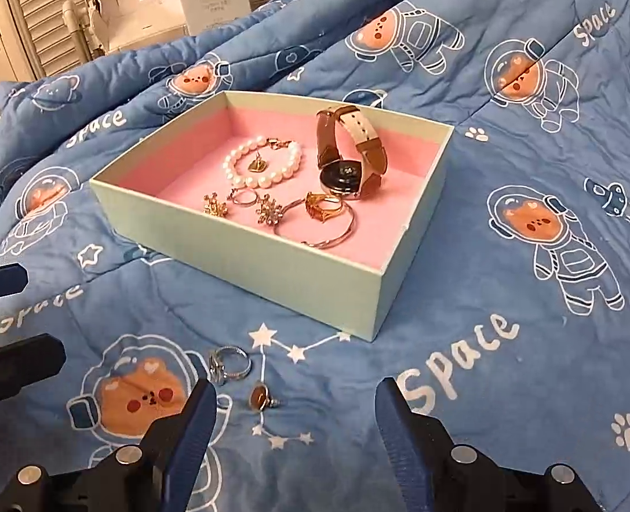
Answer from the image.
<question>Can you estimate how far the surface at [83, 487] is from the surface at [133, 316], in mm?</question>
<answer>138 mm.</answer>
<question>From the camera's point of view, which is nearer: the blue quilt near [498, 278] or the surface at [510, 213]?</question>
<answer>The blue quilt near [498, 278].</answer>
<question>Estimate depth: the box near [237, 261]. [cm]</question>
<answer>17.4 cm.</answer>
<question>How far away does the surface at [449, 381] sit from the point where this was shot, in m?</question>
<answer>0.147 m.</answer>
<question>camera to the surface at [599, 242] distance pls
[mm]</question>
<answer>199 mm.</answer>
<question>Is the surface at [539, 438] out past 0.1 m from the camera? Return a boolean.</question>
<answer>True</answer>
